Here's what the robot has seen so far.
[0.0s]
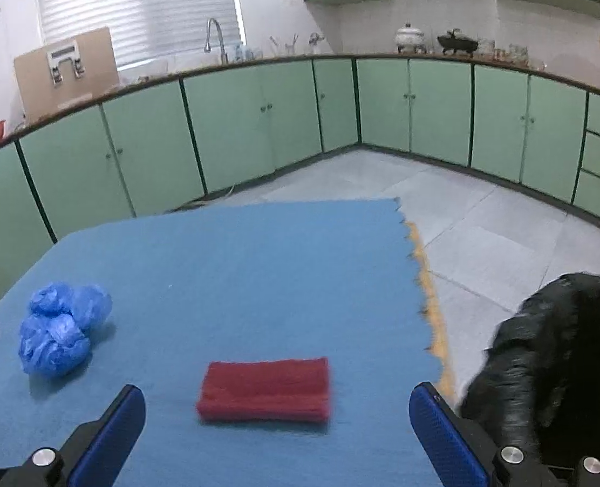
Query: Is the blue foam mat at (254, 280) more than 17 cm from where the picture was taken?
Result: yes
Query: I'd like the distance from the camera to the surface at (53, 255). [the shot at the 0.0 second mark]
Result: 43.2 cm
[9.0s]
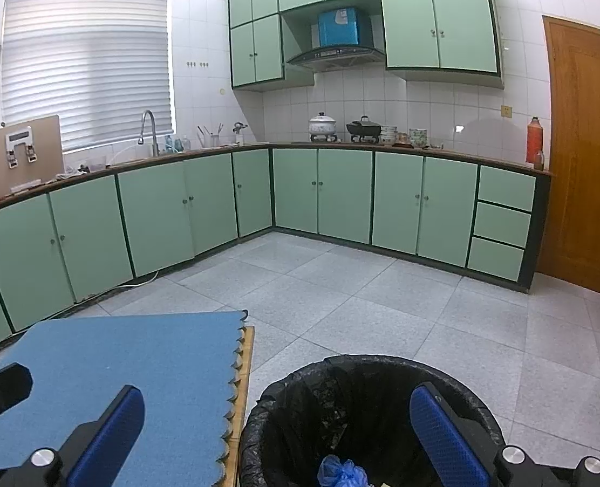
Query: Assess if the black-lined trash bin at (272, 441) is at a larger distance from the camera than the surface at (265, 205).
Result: no
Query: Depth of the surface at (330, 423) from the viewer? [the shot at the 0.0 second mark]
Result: 17.3 cm
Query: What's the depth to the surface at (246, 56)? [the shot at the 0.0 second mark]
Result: 222.9 cm
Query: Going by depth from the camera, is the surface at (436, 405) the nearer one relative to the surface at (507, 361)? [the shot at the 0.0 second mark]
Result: yes
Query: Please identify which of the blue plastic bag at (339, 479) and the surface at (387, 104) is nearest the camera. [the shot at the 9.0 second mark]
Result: the blue plastic bag at (339, 479)
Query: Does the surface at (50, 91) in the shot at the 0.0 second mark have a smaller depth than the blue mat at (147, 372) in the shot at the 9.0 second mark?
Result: no
